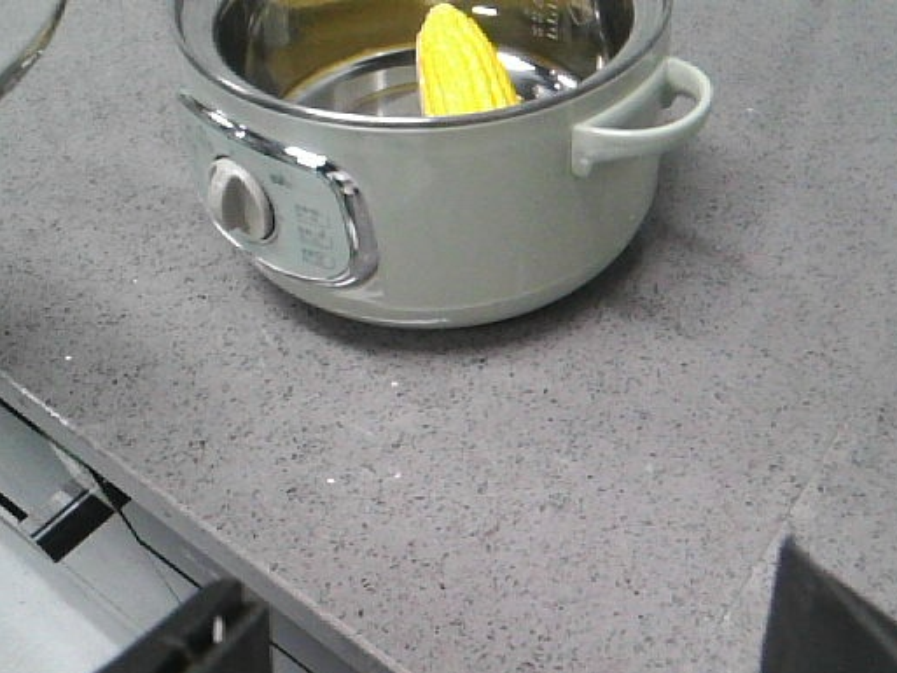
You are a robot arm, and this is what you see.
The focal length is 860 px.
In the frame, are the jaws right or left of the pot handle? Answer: left
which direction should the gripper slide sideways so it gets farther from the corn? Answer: right
